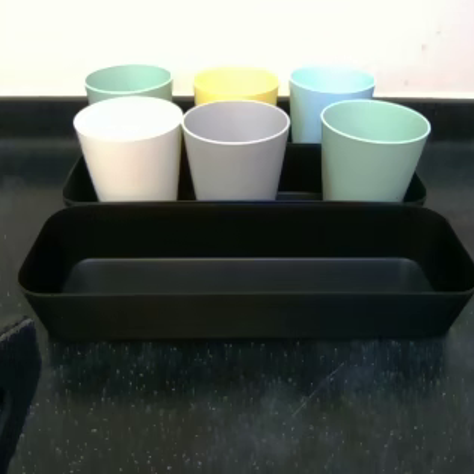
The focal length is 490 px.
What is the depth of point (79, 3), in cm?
43.8
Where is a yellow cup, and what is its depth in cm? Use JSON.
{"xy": [232, 82], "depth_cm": 42.0}
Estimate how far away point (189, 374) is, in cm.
26.3
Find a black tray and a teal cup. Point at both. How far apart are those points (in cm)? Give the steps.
Black tray: at (142, 271), depth ≈ 33.2 cm
Teal cup: at (359, 147), depth ≈ 31.4 cm
Difference in the image plane ≈ 16.6 cm
Depth difference = 33.2 − 31.4 = 1.8 cm
Total distance = √(difference in the image plane² + depth difference²) = √(16.6² + 1.8²) = 16.7 cm
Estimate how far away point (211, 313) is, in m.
0.265
